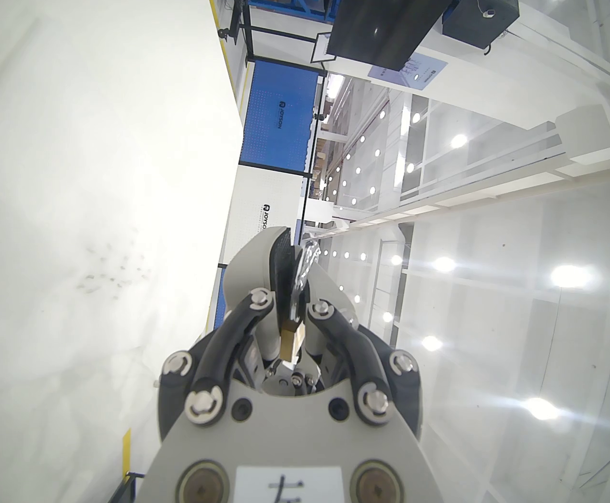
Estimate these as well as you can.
Q1. Judge whether point (137, 403) lies more than 56 cm away from the camera.
A1. No

Q2. Judge whether point (520, 98) lies more than 100 cm away from the camera.
A2. Yes

Q3. Judge whether point (82, 216) lies more than 8.5 cm away from the camera.
A3. Yes

Q4. Judge whether point (504, 238) lies more than 800 cm away from the camera.
A4. No

Q5. Judge whether point (149, 379) lies more than 10 cm away from the camera.
A5. Yes

